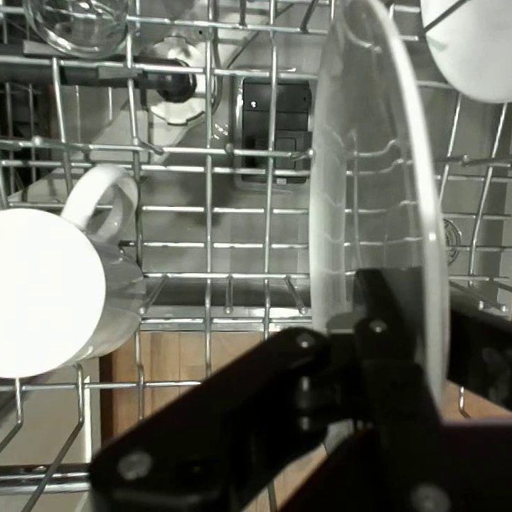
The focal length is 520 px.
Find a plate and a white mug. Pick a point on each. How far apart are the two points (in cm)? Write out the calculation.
Plate: pixel (508, 45), depth ~ 28.9 cm
White mug: pixel (36, 290), depth ~ 25.4 cm
Gap across the image ~ 27.7 cm
Depth gap = 28.9 - 25.4 = 3.5 cm
Straight-line distance = sqrt(gap across the image**2 + depth gap**2) = sqrt(27.7**2 + 3.5**2) = 27.9 cm
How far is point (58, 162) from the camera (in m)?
0.331
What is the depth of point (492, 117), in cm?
37.7
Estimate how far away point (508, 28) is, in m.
0.290
